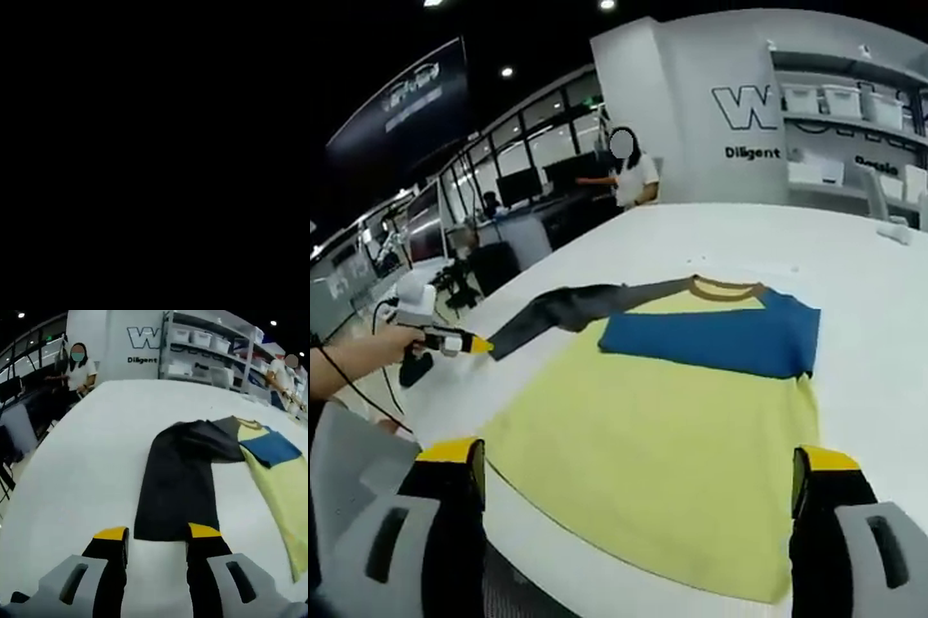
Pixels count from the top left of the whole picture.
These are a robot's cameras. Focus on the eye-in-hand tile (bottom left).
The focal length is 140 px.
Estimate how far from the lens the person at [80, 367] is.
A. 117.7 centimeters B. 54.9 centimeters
A
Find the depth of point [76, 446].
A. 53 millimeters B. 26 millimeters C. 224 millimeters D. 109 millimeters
C
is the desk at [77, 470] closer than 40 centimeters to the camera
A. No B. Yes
B
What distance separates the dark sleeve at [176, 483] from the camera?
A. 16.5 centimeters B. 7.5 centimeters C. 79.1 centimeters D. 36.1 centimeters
A
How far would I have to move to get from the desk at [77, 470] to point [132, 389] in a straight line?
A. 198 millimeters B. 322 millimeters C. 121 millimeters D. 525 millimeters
D
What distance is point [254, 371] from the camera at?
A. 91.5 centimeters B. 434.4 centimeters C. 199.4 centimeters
C
